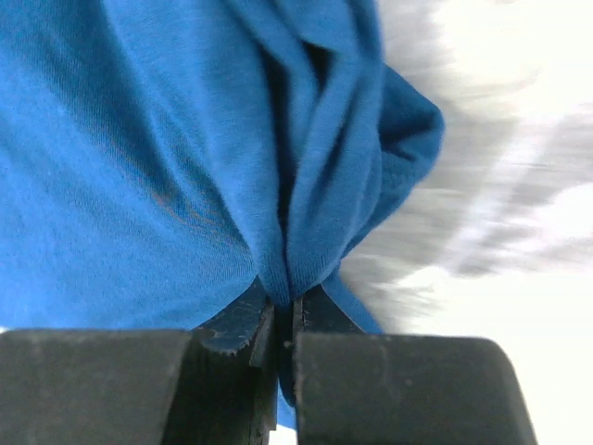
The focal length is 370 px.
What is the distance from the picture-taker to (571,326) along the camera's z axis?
14.3cm

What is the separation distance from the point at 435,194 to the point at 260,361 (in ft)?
0.31

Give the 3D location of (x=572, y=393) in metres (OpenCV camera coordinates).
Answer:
(0.118, 0.076, 0.158)

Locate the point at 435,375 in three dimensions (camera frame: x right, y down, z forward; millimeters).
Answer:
(11, 13, 31)

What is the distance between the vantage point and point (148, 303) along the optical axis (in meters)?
0.18

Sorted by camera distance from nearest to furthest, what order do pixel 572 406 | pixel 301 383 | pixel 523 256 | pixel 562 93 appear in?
pixel 301 383
pixel 562 93
pixel 523 256
pixel 572 406

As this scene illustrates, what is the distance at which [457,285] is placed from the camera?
0.15 metres

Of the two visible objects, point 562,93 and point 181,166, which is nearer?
point 562,93

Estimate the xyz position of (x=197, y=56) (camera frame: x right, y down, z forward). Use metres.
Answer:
(-0.033, -0.052, 0.114)

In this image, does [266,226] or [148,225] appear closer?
[266,226]

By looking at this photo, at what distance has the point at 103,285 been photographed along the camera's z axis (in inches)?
7.12

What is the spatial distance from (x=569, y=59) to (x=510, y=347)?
115mm

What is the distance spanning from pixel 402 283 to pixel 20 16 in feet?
0.58

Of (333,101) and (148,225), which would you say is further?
(148,225)

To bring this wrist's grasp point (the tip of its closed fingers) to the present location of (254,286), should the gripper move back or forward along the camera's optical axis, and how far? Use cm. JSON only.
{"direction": "back", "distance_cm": 3.8}

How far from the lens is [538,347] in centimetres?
15.2

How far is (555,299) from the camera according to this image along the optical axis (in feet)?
0.46

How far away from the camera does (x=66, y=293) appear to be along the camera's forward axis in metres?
0.19

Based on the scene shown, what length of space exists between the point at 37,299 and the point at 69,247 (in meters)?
0.05

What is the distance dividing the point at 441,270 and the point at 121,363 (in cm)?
13.7

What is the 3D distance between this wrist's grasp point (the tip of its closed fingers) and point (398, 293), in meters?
0.05

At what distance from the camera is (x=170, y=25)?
0.380ft

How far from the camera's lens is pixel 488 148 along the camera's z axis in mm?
121

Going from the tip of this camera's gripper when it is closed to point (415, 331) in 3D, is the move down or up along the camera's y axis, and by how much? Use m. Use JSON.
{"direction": "down", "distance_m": 0.033}

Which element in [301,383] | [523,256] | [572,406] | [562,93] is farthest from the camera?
[572,406]

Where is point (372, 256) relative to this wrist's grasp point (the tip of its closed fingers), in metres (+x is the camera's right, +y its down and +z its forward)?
(0.035, -0.003, 0.006)

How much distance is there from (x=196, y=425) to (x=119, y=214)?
0.14 metres
